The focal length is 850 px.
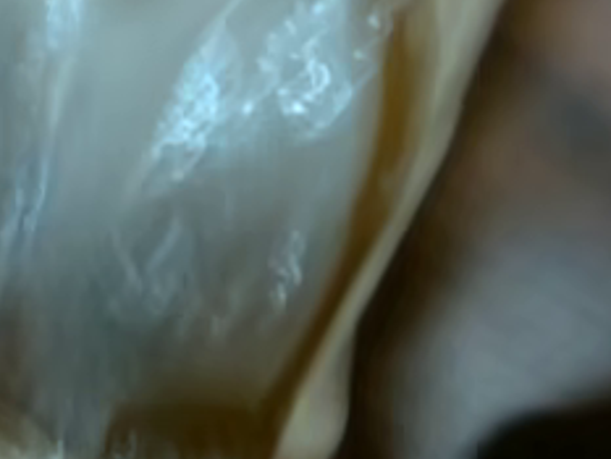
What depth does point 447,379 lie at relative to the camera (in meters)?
0.098

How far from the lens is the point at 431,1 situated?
80 millimetres

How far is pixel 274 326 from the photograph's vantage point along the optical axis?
0.097 metres

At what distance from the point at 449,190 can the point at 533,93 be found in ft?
0.043

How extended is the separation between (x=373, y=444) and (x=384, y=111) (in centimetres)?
4.3

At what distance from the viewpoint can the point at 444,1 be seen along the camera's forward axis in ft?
0.262

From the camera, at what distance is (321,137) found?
87 millimetres

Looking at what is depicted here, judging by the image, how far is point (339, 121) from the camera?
8.6 centimetres

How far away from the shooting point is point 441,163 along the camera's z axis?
89mm

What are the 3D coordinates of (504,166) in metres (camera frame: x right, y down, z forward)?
(0.018, -0.006, 0.086)

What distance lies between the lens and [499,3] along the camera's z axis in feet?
0.264

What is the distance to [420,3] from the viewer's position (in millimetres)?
80

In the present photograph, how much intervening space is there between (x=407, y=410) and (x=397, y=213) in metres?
0.025

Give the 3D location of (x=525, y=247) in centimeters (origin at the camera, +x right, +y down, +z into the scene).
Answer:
(2.1, 0.2, 8.8)

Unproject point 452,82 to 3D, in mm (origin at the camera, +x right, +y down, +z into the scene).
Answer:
(13, -14, 84)
